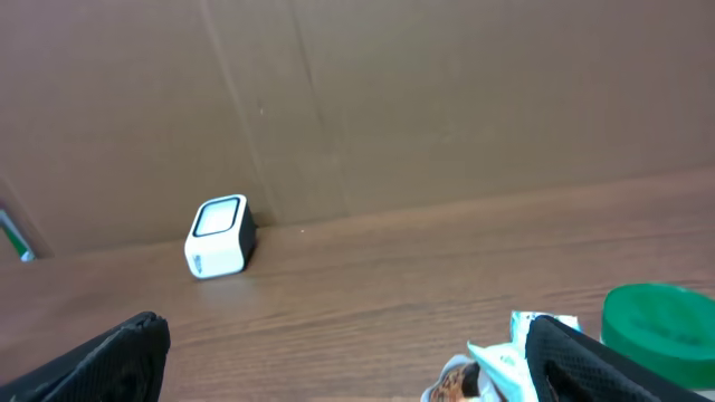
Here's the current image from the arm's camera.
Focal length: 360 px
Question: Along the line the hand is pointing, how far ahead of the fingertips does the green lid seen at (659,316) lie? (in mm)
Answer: About 99 mm along the axis.

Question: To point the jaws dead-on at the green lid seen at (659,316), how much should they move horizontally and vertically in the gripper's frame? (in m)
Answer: The gripper should go 0.186 m to the right and 0.085 m down.

